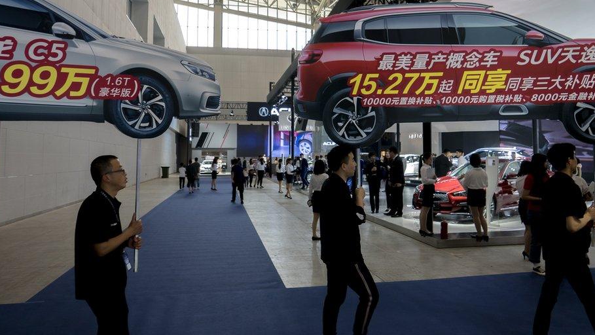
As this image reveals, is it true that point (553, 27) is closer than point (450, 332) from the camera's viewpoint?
No

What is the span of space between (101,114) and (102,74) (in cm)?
51

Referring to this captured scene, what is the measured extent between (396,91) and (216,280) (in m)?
3.58

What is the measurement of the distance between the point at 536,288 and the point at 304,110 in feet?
13.3

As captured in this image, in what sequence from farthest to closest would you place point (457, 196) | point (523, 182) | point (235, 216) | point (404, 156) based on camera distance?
point (404, 156) > point (235, 216) > point (457, 196) > point (523, 182)

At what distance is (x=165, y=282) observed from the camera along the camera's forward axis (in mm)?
4575

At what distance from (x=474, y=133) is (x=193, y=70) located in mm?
15797

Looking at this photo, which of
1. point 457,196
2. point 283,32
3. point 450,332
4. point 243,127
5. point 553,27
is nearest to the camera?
point 450,332

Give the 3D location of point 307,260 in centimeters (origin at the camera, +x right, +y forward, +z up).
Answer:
(14, 556, -134)

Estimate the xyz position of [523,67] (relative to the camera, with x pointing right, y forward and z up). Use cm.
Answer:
(342, 583, 152)

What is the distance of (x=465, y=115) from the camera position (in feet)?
20.4

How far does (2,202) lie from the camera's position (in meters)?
7.60

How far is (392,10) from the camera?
20.4ft

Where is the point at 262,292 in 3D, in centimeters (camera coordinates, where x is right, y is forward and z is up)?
(-38, 420, -136)

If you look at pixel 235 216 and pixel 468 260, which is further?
pixel 235 216

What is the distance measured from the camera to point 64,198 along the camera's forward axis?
10.1m

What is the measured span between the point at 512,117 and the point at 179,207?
883 cm

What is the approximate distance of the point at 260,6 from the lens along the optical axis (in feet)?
138

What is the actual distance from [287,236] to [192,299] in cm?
346

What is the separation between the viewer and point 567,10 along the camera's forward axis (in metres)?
6.52

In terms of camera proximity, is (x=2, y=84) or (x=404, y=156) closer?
(x=2, y=84)

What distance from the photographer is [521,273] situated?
486 centimetres

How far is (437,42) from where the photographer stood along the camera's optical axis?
6071 millimetres
